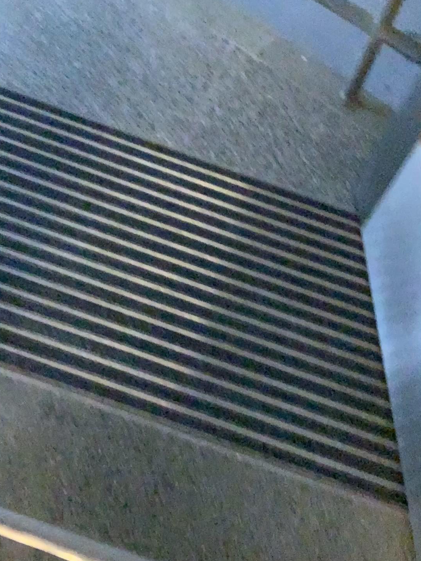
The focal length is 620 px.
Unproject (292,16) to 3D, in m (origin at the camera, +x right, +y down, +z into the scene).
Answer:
(0.44, -1.42, 3.31)

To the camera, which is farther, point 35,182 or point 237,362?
point 35,182

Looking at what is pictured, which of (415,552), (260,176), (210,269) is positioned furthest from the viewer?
(260,176)

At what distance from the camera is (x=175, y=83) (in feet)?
5.35

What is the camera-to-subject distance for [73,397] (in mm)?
1165

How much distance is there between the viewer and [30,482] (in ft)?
3.56

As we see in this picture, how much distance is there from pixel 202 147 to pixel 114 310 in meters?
0.50

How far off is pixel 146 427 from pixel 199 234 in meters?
0.45

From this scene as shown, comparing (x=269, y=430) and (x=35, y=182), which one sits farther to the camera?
(x=35, y=182)

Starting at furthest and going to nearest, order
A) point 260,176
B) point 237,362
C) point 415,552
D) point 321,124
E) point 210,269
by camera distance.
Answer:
point 321,124 > point 260,176 > point 210,269 > point 237,362 > point 415,552

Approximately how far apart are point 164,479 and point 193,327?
0.31 meters

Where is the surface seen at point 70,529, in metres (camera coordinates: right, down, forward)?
(-0.23, 0.42, 1.05)

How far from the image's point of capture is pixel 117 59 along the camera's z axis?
1.64 metres

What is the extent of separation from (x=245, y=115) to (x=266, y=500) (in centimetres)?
96

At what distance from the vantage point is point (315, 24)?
3.29 meters

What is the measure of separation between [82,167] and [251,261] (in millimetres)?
447

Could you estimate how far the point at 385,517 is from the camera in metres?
1.15

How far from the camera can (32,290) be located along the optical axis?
1272mm

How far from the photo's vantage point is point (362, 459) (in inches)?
47.1

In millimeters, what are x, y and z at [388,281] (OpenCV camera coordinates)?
(380, 2, 1318)

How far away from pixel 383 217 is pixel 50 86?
0.87m

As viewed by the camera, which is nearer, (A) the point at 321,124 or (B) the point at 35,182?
(B) the point at 35,182

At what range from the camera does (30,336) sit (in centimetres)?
122
